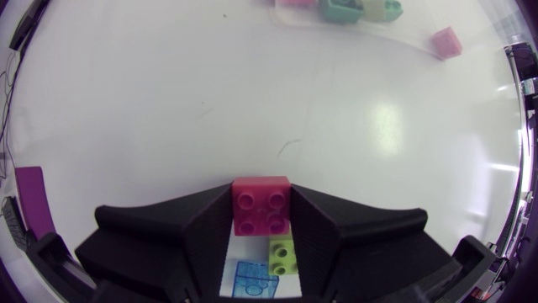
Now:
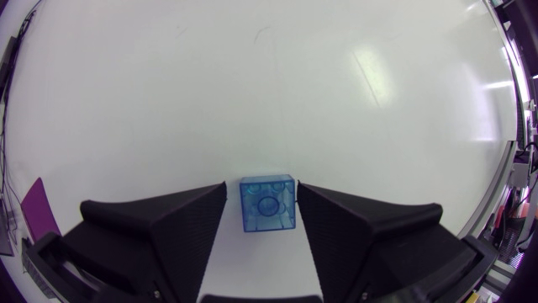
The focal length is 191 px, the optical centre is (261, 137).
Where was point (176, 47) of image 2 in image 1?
[196, 129]
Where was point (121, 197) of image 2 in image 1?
hidden
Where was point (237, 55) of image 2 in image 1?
[256, 166]
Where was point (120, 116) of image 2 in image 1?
[130, 174]
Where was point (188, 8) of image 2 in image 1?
[218, 80]
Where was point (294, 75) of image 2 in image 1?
hidden
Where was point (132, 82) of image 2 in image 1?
[145, 147]
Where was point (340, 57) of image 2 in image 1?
[354, 188]
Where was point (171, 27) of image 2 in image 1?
[194, 98]
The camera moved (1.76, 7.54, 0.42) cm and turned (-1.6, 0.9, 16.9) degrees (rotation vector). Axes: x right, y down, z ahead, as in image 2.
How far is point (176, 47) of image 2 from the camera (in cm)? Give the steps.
Match in image 1: (196, 129)
Lens distortion: too large to triangulate
Depth ≈ 12.7 cm
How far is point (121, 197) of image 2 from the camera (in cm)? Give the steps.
Match in image 1: hidden, so can't triangulate
Depth ≈ 12.5 cm
